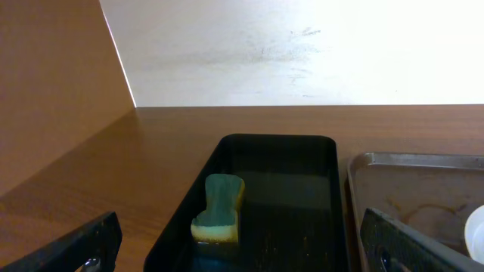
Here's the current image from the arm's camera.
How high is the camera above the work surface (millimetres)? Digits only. 253
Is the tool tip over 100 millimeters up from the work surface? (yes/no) yes
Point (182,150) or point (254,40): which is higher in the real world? point (254,40)
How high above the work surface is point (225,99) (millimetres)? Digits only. 20
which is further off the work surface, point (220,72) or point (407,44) point (407,44)
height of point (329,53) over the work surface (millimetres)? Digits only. 120
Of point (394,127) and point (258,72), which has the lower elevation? point (394,127)
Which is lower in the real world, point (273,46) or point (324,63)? point (324,63)
